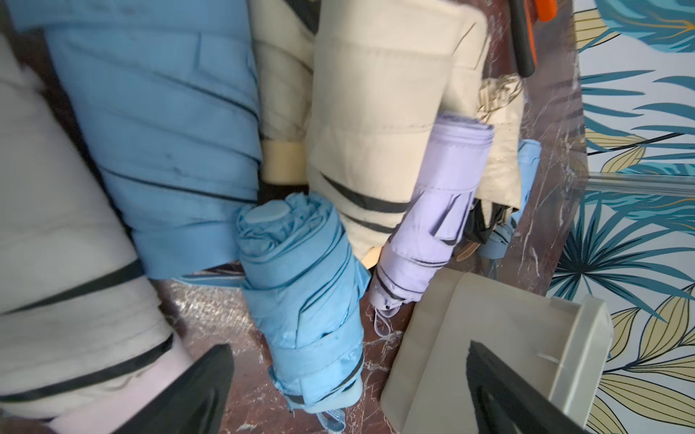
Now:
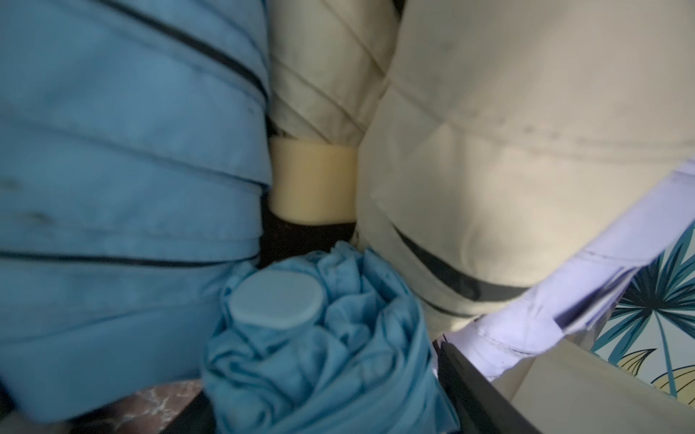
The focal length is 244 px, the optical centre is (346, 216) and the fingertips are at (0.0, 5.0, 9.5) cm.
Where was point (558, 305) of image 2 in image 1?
[428, 223]
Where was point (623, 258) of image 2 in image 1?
[450, 189]
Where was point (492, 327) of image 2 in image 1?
[399, 244]
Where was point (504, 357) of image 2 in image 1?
[416, 270]
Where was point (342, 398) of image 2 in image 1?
[302, 234]
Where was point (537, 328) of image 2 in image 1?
[422, 240]
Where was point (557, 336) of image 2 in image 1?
[435, 243]
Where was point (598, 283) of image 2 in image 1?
[444, 206]
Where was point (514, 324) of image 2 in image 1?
[409, 239]
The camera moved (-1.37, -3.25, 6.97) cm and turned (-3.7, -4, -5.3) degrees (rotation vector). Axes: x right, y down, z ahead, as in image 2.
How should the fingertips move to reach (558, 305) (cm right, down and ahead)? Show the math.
Same point in image 1: (428, 223)
Lens distortion: small
Without the rotation = (428, 223) rotated by (3.7, 4, 5.3) degrees = (447, 216)
Parallax in x = 447 - 558 = -111 px
Pixels from centre = 447 - 346 = 101 px
Depth = (focal length · move right - pixels from centre · move ahead) / parallax = (244 · (-1.37) - 101 · 6.97) / (-111) = (-334.28 - 703.97) / (-111) = -1038.25 / (-111) = 9.4 cm
Right of the camera ≈ 8.2 cm
Down from the camera ≈ 3.2 cm
Offset = (right, down, depth) - fingertips = (8.2, 3.2, 9.4) - (0.0, 5.0, 9.5) = (8.2, -1.8, -0.1) cm
If I closed now, would that point be between the fingertips? no
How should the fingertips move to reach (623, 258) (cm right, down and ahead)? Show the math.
Same point in image 1: (450, 189)
Lens distortion: small
Without the rotation = (450, 189) rotated by (3.7, 4, 5.3) degrees = (475, 183)
Parallax in x = 475 - 623 = -148 px
Pixels from centre = 475 - 346 = 129 px
Depth = (focal length · move right - pixels from centre · move ahead) / parallax = (244 · (-1.37) - 129 · 6.97) / (-148) = (-334.28 - 899.13) / (-148) = -1233.41 / (-148) = 8.3 cm
Right of the camera = (x - centre x) · depth / focal length = (623 - 346) · 8.3 / 244 = 9.4 cm
Down from the camera = (y - centre y) · depth / focal length = (258 - 216) · 8.3 / 244 = 1.4 cm
Offset = (right, down, depth) - fingertips = (9.4, 1.4, 8.3) - (0.0, 5.0, 9.5) = (9.4, -3.6, -1.2) cm
If I closed now, would that point be between the fingertips? no
